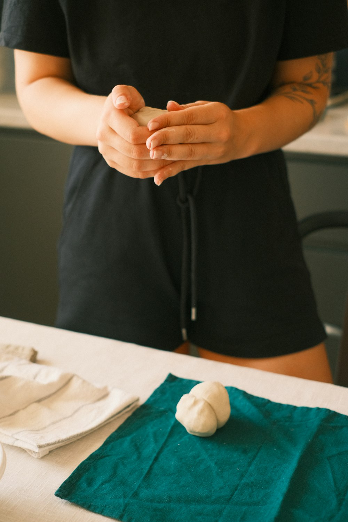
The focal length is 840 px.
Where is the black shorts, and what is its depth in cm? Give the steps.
Pixel: (150, 259)
Edges: (62, 234), (309, 282)
Size in pixels = √((309 - 62)² + (282 - 234)²) = 252 px
True size ≈ 37.5 cm
Distance = focal length · true size / size in pixels = 840 · 37.5 / 252 = 125.0 cm
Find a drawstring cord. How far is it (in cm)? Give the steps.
Pixel: (184, 290)
Edges: (186, 340), (199, 166)
Size in pixels = √((199 - 186)² + (340 - 166)²) = 174 px
True size ≈ 25.6 cm
Distance = focal length · true size / size in pixels = 840 · 25.6 / 174 = 123.6 cm
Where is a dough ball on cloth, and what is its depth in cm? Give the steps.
Pixel: (204, 409)
Edges: (186, 428), (224, 387)
Size in pixels = √((224 - 186)² + (428 - 387)²) = 56 px
True size ≈ 6.6 cm
Distance = focal length · true size / size in pixels = 840 · 6.6 / 56 = 99.0 cm
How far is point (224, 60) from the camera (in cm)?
120.4
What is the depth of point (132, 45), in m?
1.201
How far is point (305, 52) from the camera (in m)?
1.227
